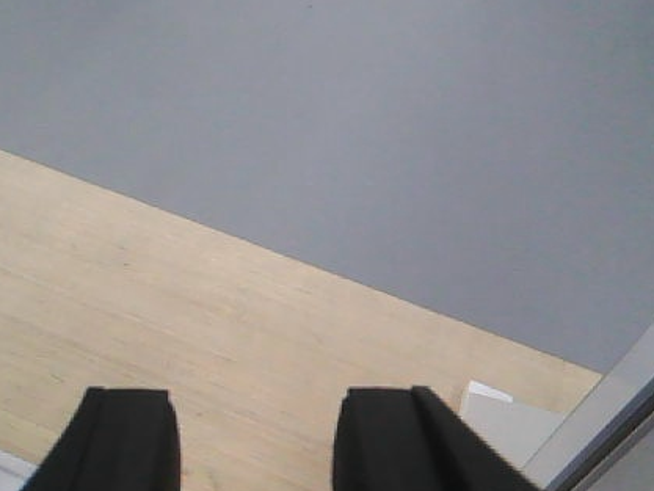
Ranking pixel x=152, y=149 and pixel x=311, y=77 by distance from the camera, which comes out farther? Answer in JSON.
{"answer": "pixel x=311, y=77"}
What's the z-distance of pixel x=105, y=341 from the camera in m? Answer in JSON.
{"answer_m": 1.19}
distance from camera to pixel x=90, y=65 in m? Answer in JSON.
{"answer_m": 1.62}
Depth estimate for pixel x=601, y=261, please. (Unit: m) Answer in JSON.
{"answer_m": 1.55}
